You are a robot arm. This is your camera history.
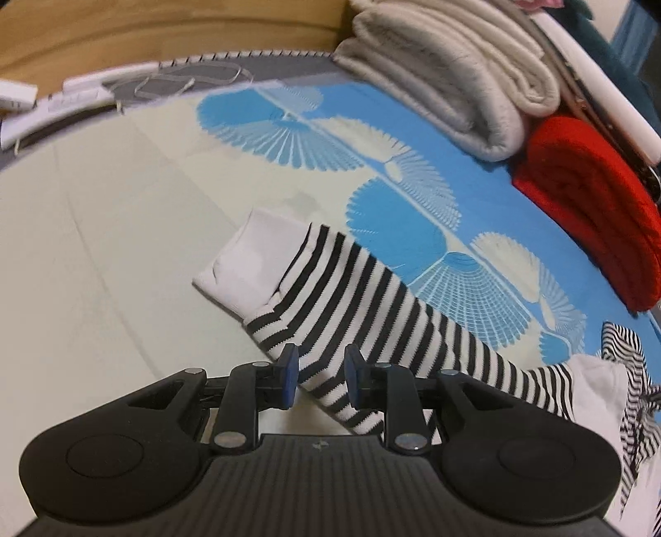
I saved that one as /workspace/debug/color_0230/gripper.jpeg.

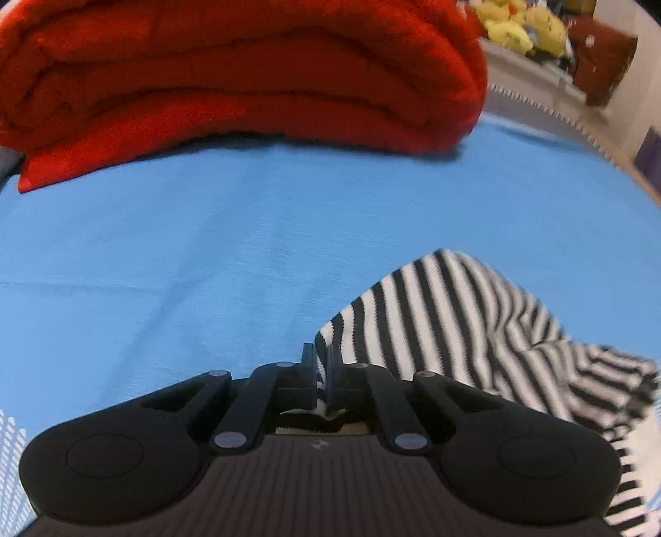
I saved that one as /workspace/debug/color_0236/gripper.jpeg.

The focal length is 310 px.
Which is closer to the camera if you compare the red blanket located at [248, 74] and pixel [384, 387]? pixel [384, 387]
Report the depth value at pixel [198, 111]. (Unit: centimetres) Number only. 22.7
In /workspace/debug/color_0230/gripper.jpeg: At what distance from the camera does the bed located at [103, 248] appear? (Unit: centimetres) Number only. 22.6
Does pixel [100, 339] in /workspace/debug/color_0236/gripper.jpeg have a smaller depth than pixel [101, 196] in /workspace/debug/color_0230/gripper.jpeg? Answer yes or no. Yes
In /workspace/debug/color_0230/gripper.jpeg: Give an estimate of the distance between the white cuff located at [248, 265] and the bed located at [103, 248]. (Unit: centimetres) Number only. 14.1
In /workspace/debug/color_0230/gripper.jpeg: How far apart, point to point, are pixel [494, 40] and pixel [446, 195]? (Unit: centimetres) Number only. 45.0
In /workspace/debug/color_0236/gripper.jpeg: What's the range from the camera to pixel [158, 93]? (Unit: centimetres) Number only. 20.3
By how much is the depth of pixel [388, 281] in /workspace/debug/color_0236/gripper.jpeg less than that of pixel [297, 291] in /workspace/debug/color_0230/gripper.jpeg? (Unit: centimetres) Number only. 3.7
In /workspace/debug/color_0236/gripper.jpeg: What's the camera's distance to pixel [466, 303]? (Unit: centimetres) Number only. 17.6
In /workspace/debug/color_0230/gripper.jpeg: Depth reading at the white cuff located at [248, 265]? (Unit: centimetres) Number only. 25.0
